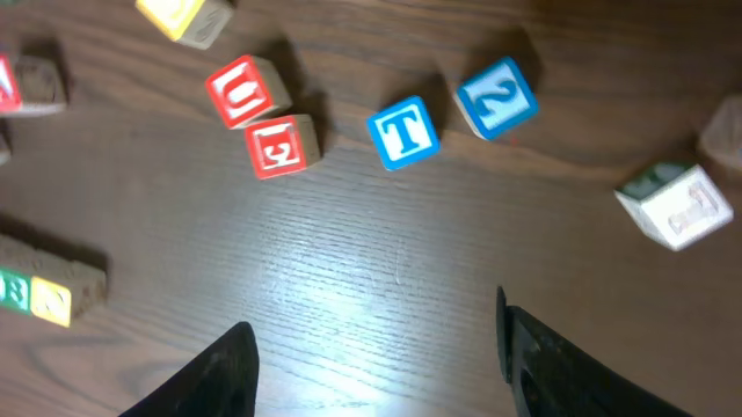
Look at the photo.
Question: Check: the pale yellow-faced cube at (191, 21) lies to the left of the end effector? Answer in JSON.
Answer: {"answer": true}

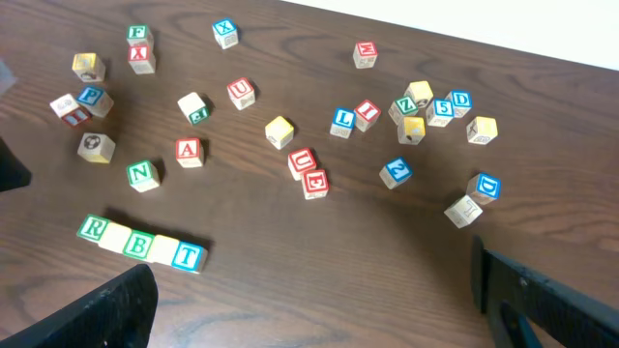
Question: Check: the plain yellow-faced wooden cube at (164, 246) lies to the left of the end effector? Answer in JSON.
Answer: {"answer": true}

